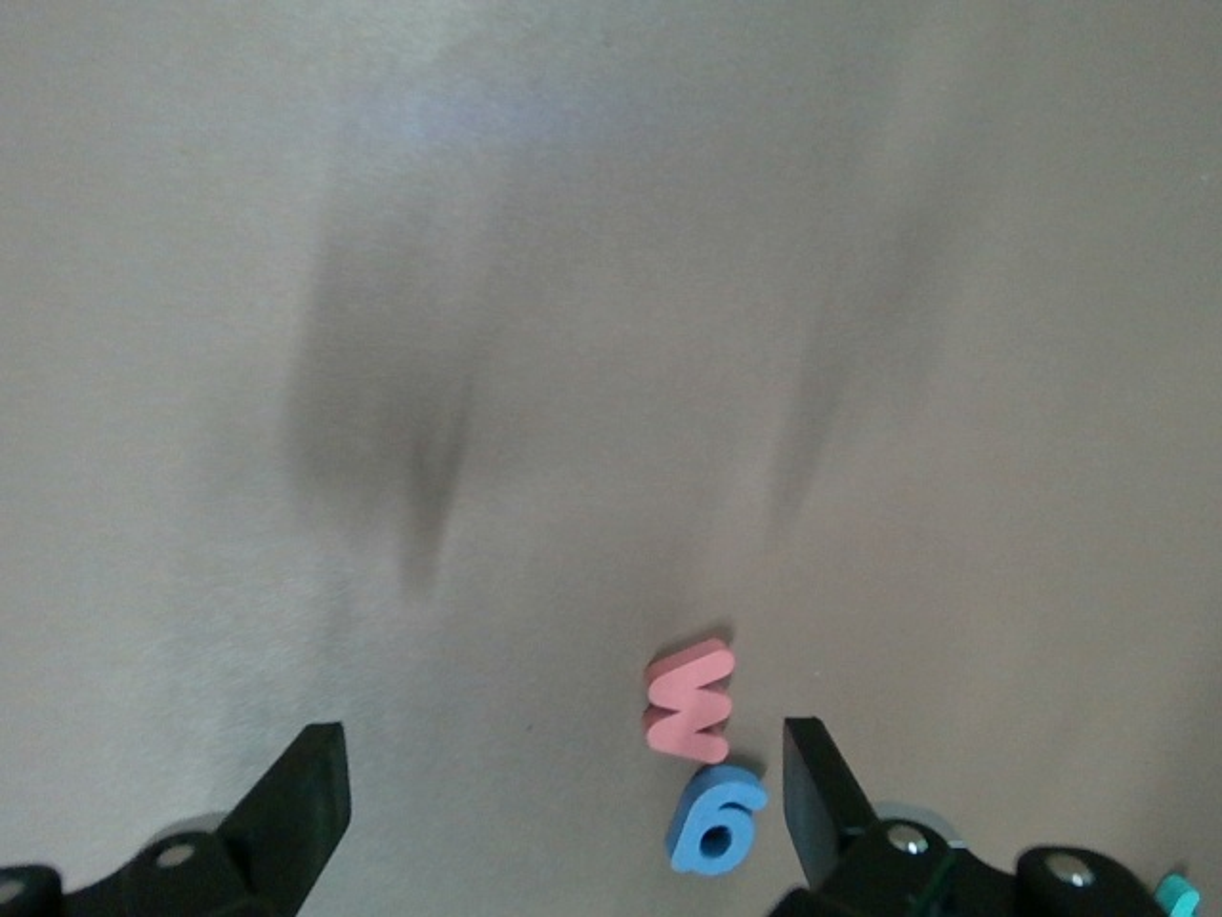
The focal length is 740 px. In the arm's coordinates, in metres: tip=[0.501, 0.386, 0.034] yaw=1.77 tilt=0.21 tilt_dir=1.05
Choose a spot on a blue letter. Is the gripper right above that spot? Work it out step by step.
Blue letter: at (718, 818)
Spot straight below the gripper: (550, 645)
Offset right in the image ≈ 0.046 m
Offset up in the image ≈ -0.058 m
Image right, in the arm's axes = (cos(yaw), sin(yaw)) = (cos(1.77), sin(1.77)) = (-0.198, 0.980)
Image up, in the arm's axes = (-sin(yaw), cos(yaw)) = (-0.980, -0.198)
Move = offset right × image right + offset up × image up = 0.046 × (-0.198, 0.980) + (-0.058) × (-0.980, -0.198) = (0.048, 0.057) m
New position = tip + move = (0.501, 0.386) + (0.048, 0.057) = (0.549, 0.443) m
Distance to move = √(0.048² + 0.057²) = 0.075 m
Lined up (within 0.02 m)? 0.075 ≥ 0.02, so no
